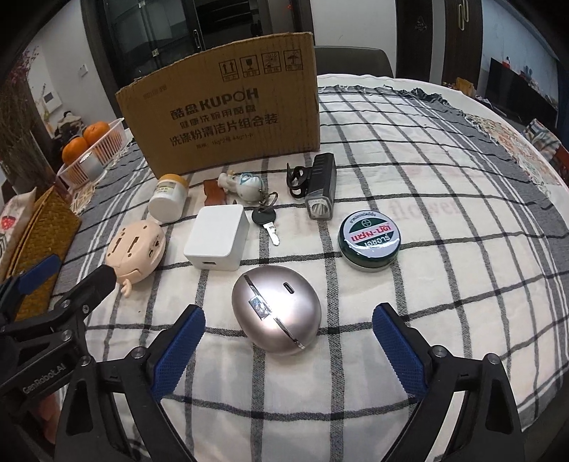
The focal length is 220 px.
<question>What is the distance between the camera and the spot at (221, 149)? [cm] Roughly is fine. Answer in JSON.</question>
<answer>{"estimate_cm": 24}</answer>
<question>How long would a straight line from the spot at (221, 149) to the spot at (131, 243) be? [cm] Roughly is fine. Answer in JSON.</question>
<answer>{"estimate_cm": 15}</answer>
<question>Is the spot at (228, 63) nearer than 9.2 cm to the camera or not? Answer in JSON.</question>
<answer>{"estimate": false}</answer>
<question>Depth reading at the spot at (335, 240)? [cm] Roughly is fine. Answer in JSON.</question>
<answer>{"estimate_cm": 18}</answer>
